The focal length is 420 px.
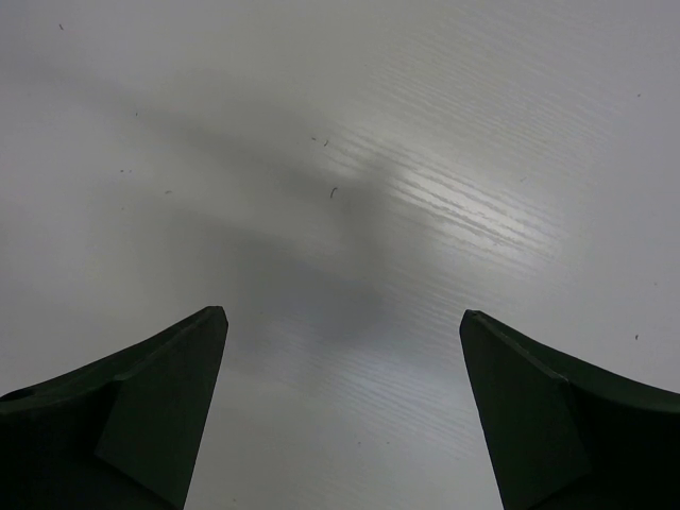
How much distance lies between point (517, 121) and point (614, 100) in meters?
0.049

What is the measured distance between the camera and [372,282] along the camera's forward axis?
0.233 m

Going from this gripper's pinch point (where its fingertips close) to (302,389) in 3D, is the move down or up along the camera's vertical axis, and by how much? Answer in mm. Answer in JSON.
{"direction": "down", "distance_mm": 55}

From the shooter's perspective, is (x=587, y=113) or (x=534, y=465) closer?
(x=534, y=465)

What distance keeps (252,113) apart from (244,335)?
0.123m

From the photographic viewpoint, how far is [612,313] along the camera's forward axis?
0.229m

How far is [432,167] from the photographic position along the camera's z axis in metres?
0.221

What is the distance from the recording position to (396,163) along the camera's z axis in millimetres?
221

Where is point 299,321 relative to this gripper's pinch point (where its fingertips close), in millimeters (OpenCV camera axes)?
(-25, 13, 90)

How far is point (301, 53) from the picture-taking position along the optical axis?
0.703ft

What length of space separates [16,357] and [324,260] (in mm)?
199

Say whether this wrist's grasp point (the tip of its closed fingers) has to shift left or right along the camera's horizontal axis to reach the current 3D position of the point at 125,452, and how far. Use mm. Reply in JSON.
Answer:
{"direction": "left", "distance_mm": 42}

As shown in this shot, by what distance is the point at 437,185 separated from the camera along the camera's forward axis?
0.222 m

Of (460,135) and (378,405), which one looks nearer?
(460,135)

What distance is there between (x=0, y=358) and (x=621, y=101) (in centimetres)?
38.0

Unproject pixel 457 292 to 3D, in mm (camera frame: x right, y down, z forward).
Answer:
(61, 18, 231)

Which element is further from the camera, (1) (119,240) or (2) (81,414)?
(1) (119,240)

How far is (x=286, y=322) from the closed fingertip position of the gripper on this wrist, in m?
0.097

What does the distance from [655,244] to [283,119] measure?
209 mm

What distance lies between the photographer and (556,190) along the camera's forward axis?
21.9cm

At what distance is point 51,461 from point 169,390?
0.040 meters

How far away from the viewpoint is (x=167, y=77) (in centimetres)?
22.0

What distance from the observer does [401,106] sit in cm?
21.6

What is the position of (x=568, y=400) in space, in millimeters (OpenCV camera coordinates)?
(42, 26, 78)

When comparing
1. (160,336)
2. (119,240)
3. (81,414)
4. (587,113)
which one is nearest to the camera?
(81,414)

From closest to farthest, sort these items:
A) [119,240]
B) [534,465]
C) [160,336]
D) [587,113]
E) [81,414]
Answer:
[81,414], [534,465], [160,336], [587,113], [119,240]

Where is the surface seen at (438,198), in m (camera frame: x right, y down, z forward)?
(0.048, -0.033, 0.223)
